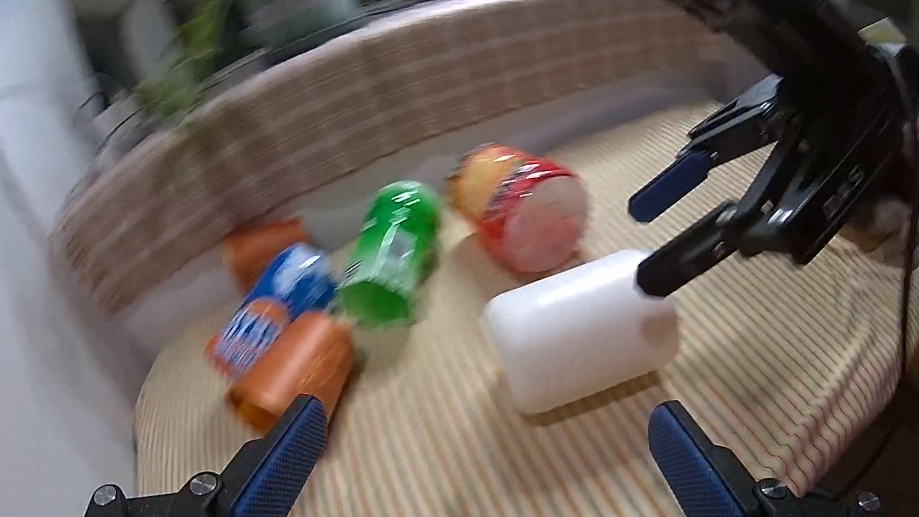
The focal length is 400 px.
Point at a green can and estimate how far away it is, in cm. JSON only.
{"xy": [392, 256], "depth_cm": 28.8}
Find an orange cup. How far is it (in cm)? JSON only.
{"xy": [294, 367], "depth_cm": 22.7}
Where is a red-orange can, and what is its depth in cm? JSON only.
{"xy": [521, 218], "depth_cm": 27.6}
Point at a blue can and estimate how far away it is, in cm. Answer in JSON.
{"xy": [269, 302], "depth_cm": 27.6}
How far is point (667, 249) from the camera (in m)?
0.148
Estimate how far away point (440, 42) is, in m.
0.343
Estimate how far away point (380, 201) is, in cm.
32.8
